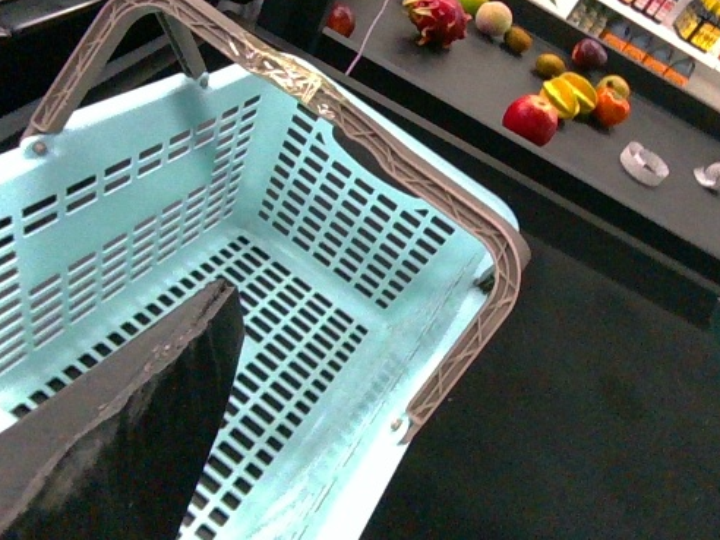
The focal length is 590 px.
What lateral offset do the fingertips have to make up to be aligned with the basket at <174, 185> in inches? -> 7.9 inches to the left
How far must I push the gripper forward so the fingertips line up with the basket at <174, 185> in inches? -> 12.8 inches
